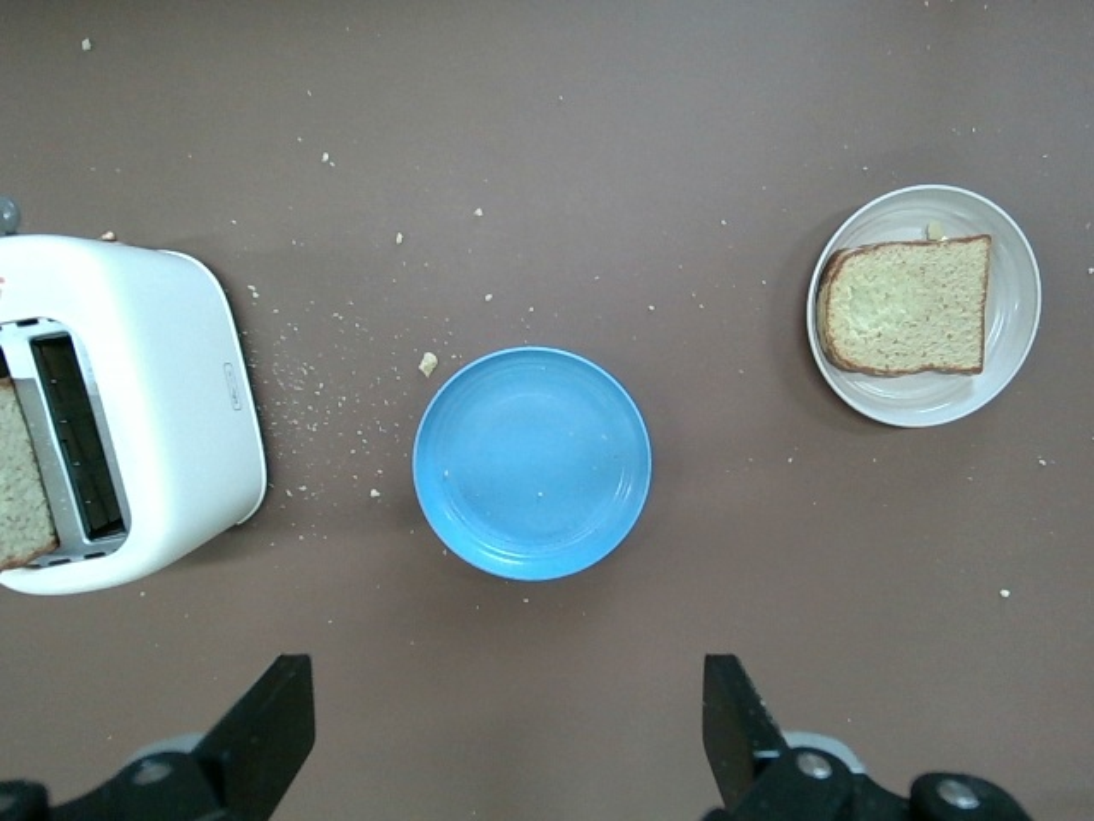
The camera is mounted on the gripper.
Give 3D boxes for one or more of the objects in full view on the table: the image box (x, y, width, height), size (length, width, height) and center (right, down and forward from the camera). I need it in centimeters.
1. white plate: [807, 185, 234, 243], [19.6, 19.1, 2.1], [31.6, -8.6, 55.4] cm
2. blue plate: [414, 347, 237, 233], [19.3, 19.0, 1.7], [-1.2, 4.6, 56.5] cm

